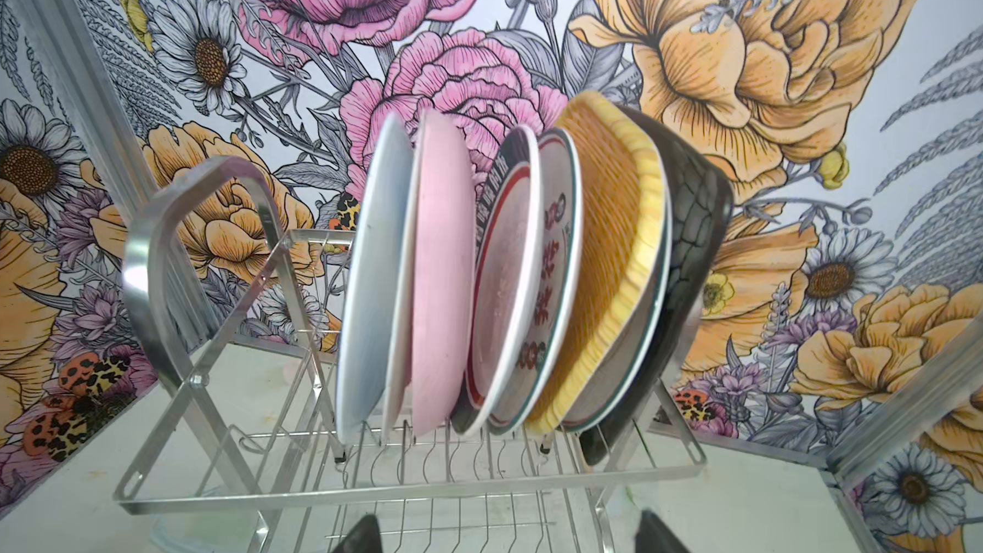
Taken left-right from the claw, the pink plate located at (443, 286) is located 0.031 metres left.
The TCP reaches the yellow woven-look square plate located at (622, 178) after a tool-frame translation of 0.058 metres right, 0.063 metres up and 0.140 metres forward.
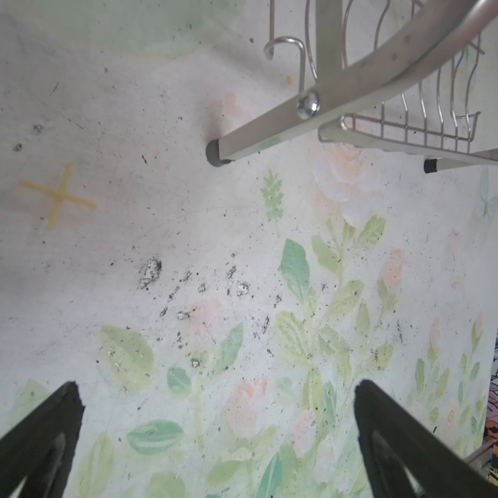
Taken left-right from the claw, the faint yellow cross located at (59, 194) is located 0.079 metres left.
